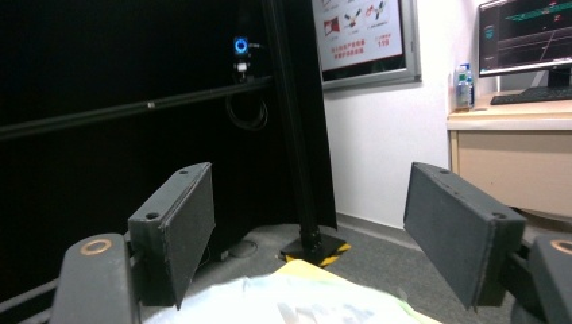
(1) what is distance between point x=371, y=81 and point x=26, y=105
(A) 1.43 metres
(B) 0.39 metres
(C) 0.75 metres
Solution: A
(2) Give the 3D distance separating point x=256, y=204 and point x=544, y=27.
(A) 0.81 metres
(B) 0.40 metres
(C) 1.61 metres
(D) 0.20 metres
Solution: C
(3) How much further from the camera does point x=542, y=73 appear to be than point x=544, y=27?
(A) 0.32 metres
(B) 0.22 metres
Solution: A
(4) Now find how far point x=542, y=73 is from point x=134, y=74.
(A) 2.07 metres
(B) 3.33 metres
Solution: A
